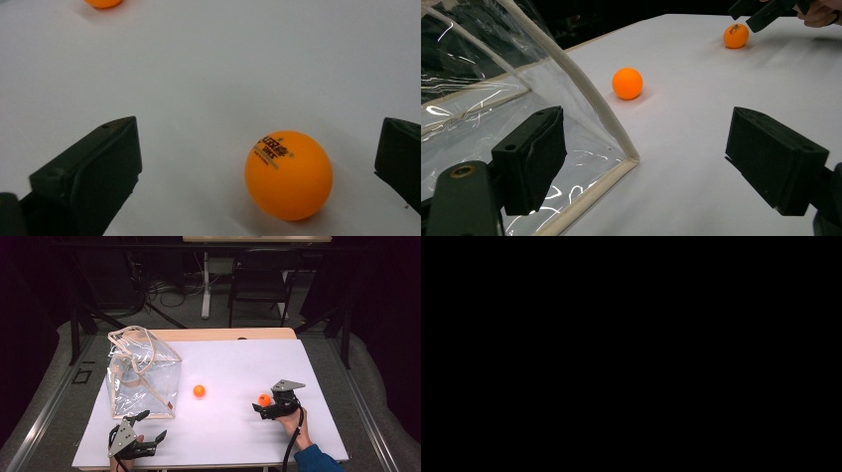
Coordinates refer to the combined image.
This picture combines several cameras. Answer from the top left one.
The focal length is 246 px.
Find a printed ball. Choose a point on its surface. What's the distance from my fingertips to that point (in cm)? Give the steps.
Where the fingertips would meet: at (256, 124), depth: about 11.2 cm
Printed ball: at (288, 174), depth: about 9.6 cm
Ahead = object depth - fingertip depth = 9.6 - 11.2 = -1.6 cm
Right of the fingertips: about 1.1 cm
Down from the fingertips: about 1.9 cm
Distance = sqrt(ahead^2 + right^2 + down^2) = sqrt((-1.6)^2 + 1.1^2 + 1.9^2) = 2.7 cm
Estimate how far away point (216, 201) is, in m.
0.13
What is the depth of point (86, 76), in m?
0.18
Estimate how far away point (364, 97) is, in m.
0.16
